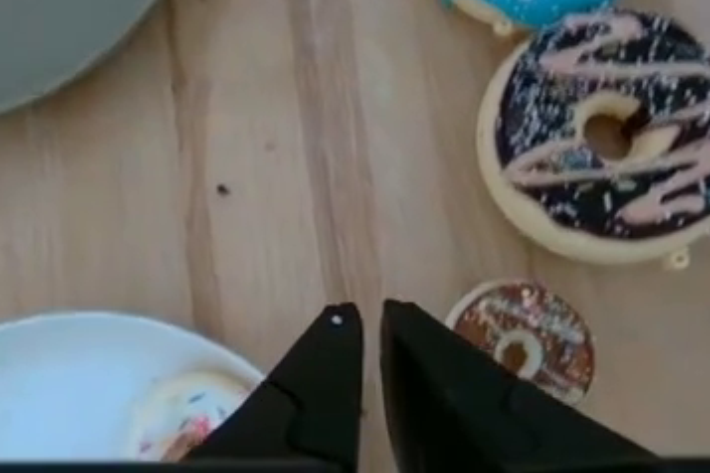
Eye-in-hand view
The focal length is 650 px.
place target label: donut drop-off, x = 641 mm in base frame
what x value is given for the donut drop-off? 641 mm
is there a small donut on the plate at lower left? Yes, there is one.
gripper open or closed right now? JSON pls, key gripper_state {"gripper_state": "slightly open"}
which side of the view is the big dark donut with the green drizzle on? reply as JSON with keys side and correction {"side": "right", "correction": "the drizzle is pale pink, not green"}
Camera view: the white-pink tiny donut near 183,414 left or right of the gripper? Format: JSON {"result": "left"}
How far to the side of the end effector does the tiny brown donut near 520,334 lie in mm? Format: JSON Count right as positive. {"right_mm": 57}
